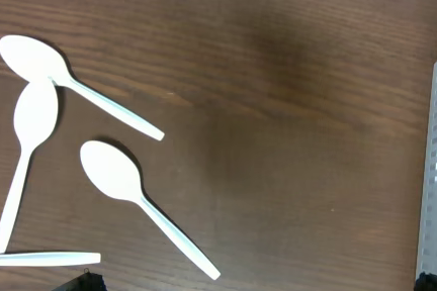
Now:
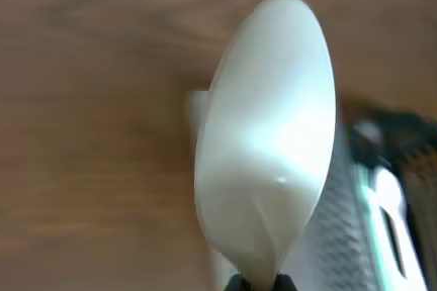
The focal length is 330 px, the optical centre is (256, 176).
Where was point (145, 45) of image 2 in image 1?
out of view
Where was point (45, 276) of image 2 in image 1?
[267, 148]
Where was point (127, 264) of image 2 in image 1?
[335, 159]
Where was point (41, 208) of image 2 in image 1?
[273, 89]
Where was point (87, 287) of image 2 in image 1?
[298, 168]
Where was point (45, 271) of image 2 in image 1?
[267, 144]
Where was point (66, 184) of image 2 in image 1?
[295, 73]
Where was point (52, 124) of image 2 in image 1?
[292, 16]
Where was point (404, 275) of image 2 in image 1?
out of view
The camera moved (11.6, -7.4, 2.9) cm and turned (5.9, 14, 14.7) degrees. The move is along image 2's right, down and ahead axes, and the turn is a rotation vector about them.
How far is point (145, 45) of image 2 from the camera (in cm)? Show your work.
In image 1: out of view, so can't triangulate
Depth by eye ≈ 37.5 cm
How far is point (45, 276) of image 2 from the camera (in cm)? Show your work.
In image 1: (267, 148)
Lens distortion: small
Without the rotation = (267, 148) rotated by (-5.9, -14, -14.7) degrees = (183, 190)
Parallax in x = 183 − 45 = 138 px
Pixels from centre = 183 − 256 = -73 px
Depth = (focal length × move right − pixels from centre × move ahead) / parallax = (330 × 11.6 − (-73) × 2.9) / 138 = (3828 − (-211.7)) / 138 = 4039.7 / 138 = 29.3 cm
